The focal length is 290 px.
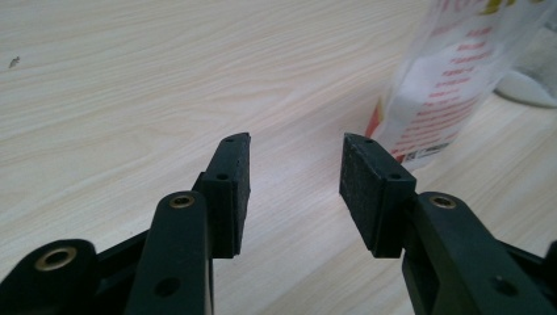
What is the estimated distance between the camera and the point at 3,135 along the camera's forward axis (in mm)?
194

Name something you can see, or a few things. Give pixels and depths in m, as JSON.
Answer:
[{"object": "pouch", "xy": [453, 72], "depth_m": 0.128}]

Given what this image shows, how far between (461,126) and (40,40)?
0.357m

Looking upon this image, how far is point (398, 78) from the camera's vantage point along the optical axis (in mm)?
134

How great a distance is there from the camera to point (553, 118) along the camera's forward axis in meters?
0.263

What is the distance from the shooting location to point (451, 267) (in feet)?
0.181

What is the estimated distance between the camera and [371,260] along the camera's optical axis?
0.165 meters

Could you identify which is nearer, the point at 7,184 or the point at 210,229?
the point at 210,229

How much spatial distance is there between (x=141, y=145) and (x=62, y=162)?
4.9 centimetres

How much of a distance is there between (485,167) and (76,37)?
376 millimetres

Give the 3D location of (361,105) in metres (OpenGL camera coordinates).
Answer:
(0.073, 0.046, -0.249)

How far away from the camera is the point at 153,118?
21.7 cm

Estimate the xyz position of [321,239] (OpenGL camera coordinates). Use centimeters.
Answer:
(2.5, -4.9, -17.0)

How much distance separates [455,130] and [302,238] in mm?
115

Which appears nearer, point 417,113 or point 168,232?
point 168,232

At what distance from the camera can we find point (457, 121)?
16.6 cm

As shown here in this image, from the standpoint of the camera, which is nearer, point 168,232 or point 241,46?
point 168,232

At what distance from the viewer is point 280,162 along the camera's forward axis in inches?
8.00
